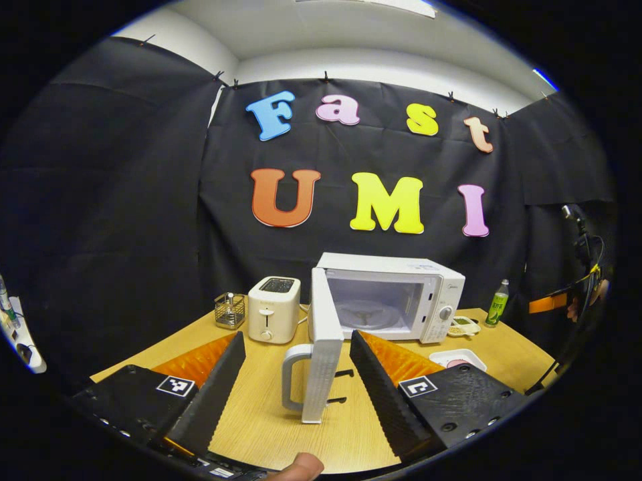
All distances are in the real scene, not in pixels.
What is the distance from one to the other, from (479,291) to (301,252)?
0.900 meters

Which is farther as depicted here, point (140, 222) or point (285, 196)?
point (285, 196)

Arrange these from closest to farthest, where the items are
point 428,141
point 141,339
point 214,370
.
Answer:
1. point 214,370
2. point 141,339
3. point 428,141

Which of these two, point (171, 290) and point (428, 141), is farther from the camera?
point (428, 141)

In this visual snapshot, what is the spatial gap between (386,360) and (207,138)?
115.2 centimetres

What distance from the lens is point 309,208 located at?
0.865 m

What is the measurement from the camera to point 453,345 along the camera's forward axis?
1.520ft

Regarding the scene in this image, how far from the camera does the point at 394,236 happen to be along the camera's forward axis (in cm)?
86.1

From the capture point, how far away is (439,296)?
1.475 ft

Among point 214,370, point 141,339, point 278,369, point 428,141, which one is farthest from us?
point 428,141

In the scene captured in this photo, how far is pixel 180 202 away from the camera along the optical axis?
2.373ft

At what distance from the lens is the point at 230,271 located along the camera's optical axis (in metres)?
0.876

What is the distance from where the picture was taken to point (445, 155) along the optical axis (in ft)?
2.738

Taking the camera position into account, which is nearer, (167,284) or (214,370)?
(214,370)

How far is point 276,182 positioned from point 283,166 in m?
0.092

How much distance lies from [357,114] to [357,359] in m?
1.065

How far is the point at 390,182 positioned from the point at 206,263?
2.991ft

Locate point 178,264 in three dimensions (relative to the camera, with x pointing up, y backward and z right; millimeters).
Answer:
(-112, -719, -574)

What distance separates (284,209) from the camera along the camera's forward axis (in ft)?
2.836

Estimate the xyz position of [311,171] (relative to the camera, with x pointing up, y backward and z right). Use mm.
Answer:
(332, -859, -37)

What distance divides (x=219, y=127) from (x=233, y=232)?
0.625m

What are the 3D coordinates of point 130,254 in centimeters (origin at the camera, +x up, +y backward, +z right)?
(-5.2, -52.2, -65.8)

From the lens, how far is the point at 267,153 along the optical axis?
0.857 meters
